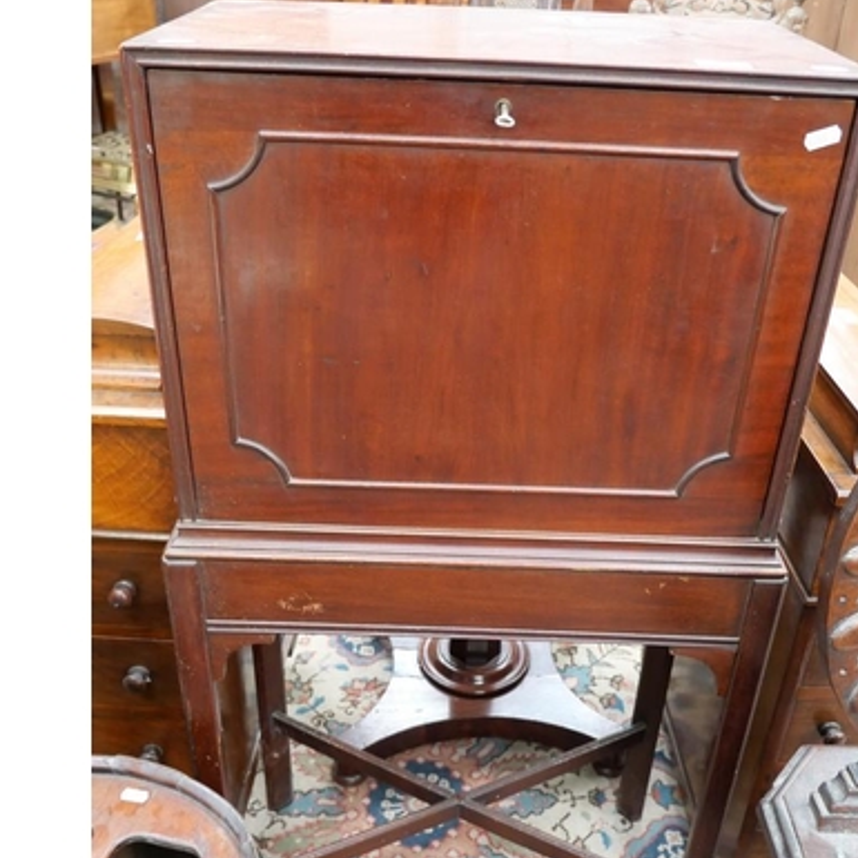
The carved wooden panel has a width of 2.0 feet.
